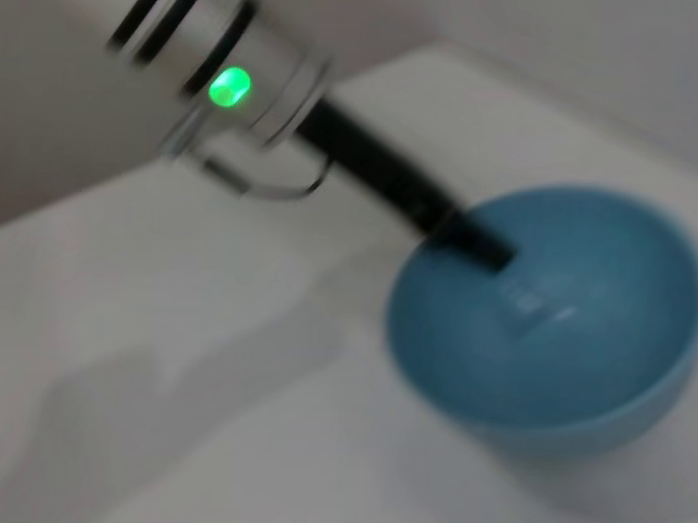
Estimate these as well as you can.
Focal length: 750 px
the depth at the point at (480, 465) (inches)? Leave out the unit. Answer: 15.0
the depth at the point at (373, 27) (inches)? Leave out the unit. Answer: 34.1
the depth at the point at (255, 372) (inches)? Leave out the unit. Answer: 18.3
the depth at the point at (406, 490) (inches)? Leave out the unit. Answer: 15.0
